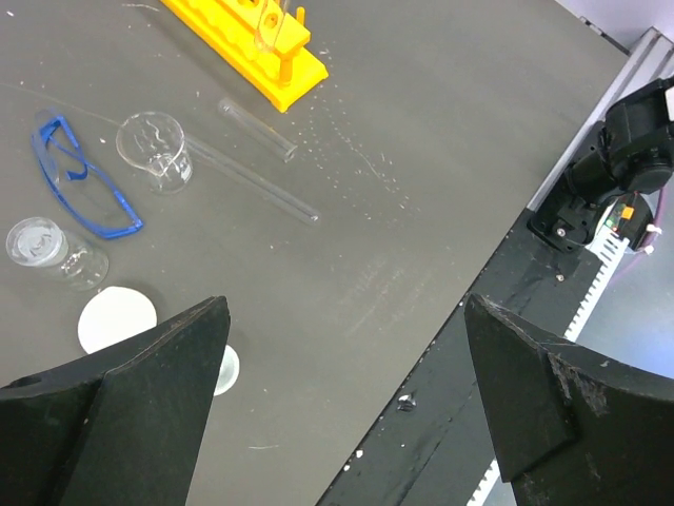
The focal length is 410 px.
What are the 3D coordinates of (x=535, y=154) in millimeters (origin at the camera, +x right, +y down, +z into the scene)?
(245, -126, 519)

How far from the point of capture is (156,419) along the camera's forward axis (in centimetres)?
9.5

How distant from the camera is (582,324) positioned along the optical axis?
46.2 cm

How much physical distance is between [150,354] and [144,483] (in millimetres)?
28

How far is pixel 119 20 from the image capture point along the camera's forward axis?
47.1 centimetres

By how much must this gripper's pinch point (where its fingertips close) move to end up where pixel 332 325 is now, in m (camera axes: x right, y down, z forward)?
(-0.011, 0.054, 0.270)

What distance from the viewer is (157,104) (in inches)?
17.78

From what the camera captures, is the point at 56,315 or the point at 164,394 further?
the point at 56,315

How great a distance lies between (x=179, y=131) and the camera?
14.92 inches

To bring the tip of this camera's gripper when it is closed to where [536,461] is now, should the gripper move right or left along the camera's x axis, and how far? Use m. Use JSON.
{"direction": "right", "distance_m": 0.043}

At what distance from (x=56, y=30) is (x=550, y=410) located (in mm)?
590

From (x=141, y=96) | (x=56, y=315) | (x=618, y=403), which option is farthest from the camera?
(x=141, y=96)

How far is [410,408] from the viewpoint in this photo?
1.337 ft

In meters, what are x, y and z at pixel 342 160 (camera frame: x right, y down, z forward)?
(0.000, -0.106, 0.471)

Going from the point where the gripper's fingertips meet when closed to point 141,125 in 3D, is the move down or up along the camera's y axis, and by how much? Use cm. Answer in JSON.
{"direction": "up", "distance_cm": 13.9}

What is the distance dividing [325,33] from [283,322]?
0.363 meters

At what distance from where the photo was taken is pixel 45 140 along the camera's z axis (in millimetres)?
418

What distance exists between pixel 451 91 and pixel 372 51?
113mm

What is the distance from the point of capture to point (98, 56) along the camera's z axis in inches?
17.91

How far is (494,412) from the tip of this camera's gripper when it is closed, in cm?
5.9

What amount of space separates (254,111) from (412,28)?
9.69 inches

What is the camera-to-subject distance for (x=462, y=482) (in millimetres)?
395

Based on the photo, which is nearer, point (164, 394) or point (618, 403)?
point (618, 403)

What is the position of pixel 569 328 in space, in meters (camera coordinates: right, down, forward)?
(0.255, 0.084, 0.458)

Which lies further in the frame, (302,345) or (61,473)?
(302,345)

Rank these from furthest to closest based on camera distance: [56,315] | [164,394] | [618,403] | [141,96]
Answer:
[141,96] > [56,315] > [164,394] > [618,403]

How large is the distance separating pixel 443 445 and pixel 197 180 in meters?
0.369
